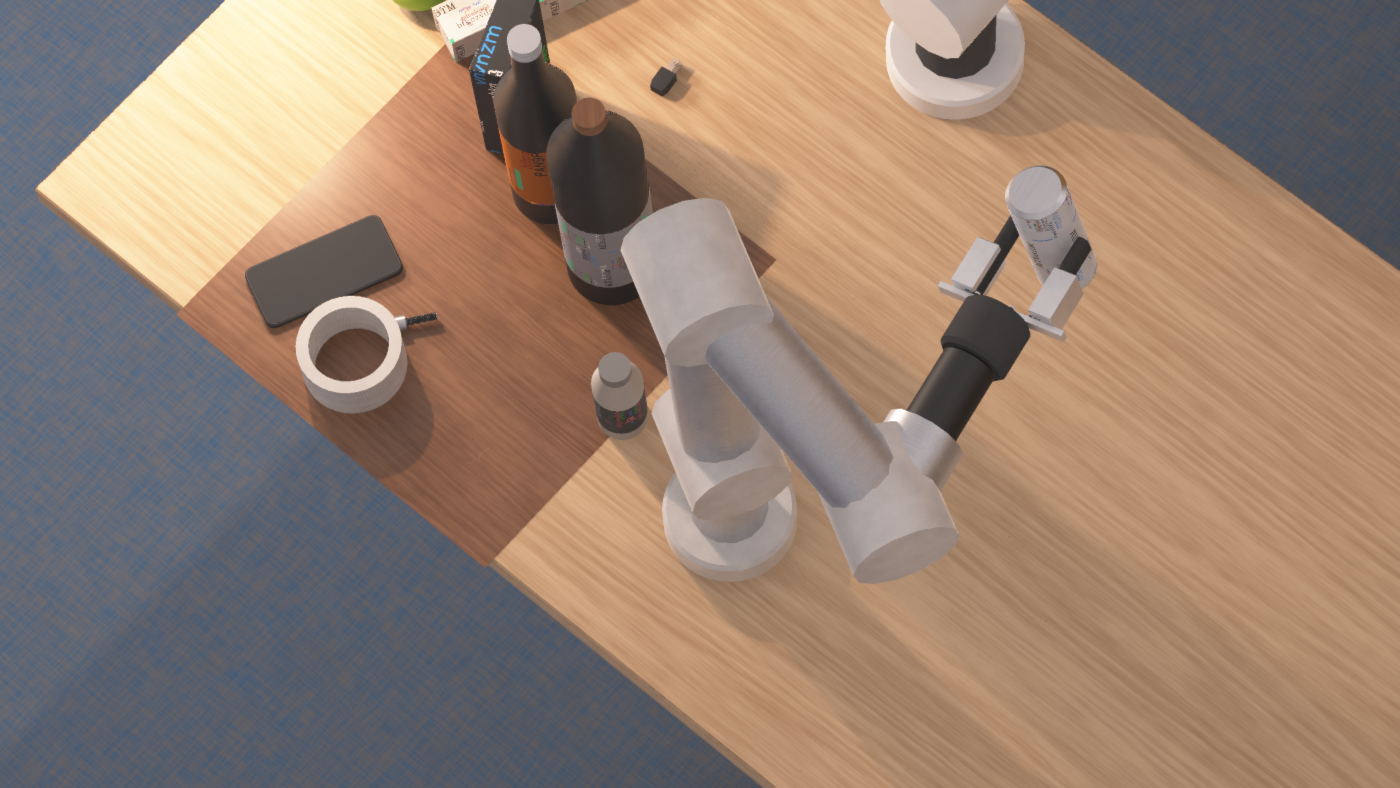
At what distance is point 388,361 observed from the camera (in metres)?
3.897

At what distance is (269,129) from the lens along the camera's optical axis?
4055 millimetres

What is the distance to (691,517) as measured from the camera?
3834 mm

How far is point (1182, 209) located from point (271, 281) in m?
0.867

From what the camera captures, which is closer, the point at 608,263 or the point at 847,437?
the point at 847,437

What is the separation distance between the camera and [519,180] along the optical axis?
3.930 metres

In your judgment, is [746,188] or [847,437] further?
[746,188]

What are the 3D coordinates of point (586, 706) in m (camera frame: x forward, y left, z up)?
(4.604, 0.125, -0.343)

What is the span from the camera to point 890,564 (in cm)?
345.9

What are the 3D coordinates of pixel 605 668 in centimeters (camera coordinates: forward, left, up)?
(462.0, 10.4, -30.3)

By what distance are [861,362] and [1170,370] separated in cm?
28.8

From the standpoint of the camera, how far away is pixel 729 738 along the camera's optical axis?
3784 millimetres

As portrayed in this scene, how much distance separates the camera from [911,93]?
4002mm

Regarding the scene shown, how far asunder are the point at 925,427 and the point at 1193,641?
1.546 feet

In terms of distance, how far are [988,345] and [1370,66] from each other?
1520mm

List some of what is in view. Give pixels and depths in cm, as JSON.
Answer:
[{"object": "bolt", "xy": [414, 320], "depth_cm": 395.4}, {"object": "bottle", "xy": [531, 121], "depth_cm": 381.7}]

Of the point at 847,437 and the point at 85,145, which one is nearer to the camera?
the point at 847,437

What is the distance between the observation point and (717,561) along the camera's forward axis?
381.5cm
